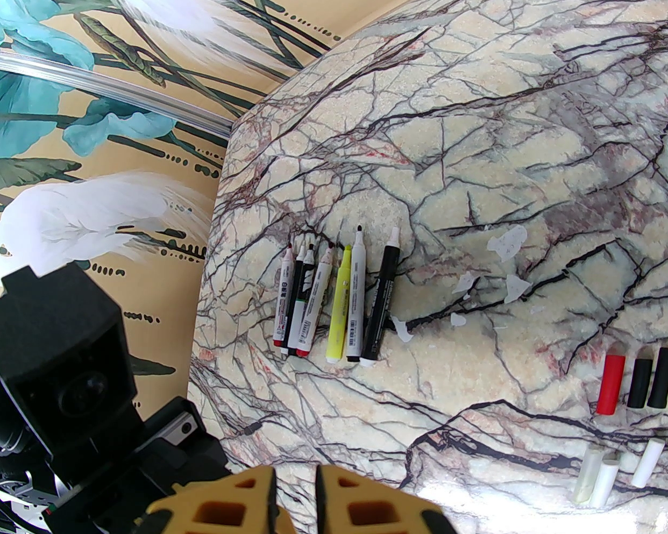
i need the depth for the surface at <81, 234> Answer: ~0.589 m.
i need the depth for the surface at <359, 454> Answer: ~0.314 m.
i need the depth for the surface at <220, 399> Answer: ~0.536 m.
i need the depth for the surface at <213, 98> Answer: ~0.715 m.
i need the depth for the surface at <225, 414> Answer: ~0.515 m.
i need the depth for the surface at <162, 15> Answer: ~0.451 m.
